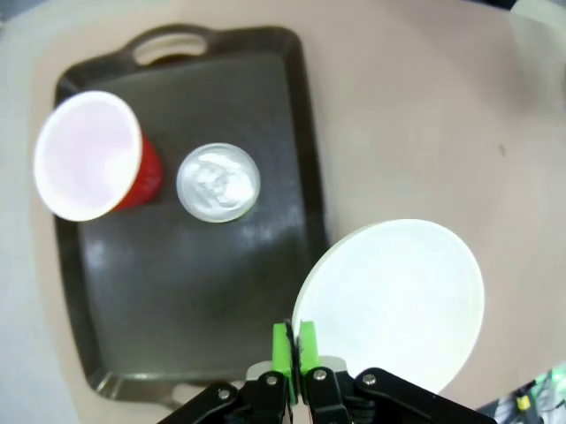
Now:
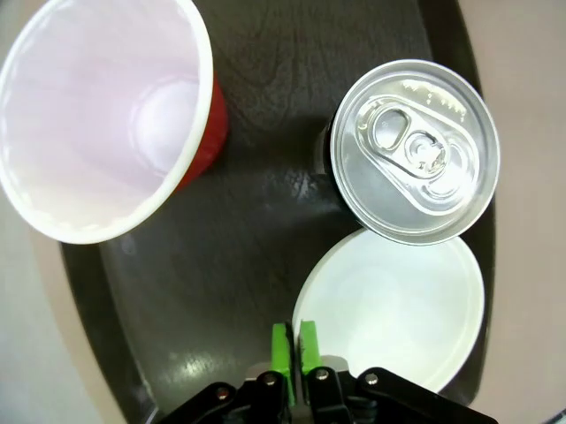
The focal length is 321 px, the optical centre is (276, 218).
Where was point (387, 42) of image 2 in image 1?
[264, 122]
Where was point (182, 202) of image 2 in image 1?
[135, 222]
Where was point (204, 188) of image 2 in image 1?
[149, 214]
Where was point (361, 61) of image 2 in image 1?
[245, 136]
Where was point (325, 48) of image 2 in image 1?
[223, 129]
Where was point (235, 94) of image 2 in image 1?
[169, 159]
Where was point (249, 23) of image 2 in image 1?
[180, 114]
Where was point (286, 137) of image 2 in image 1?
hidden
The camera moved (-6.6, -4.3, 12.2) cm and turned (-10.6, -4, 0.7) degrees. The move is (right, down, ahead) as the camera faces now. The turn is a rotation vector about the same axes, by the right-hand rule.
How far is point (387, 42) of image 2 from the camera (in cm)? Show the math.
In image 1: (264, 122)
Lens distortion: too large to triangulate
Estimated depth ≈ 18.2 cm
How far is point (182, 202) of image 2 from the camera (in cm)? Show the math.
In image 1: (135, 222)
Lens distortion: too large to triangulate
Estimated depth ≈ 19.7 cm
